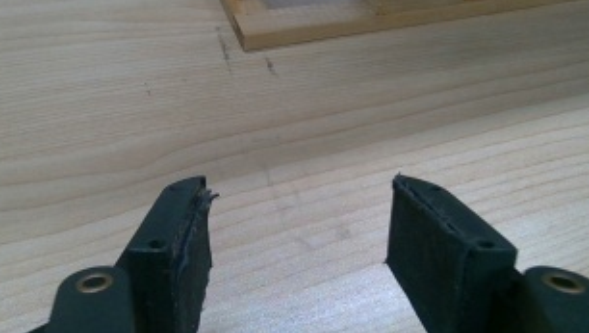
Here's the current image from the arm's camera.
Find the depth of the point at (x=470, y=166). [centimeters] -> 19.3 centimeters
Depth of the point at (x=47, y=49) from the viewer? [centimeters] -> 21.1 centimeters
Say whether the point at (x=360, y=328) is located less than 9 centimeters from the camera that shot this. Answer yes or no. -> no
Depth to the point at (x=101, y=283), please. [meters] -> 0.065 meters
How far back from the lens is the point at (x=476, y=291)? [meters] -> 0.075 meters
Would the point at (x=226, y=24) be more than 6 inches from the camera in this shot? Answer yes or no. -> yes
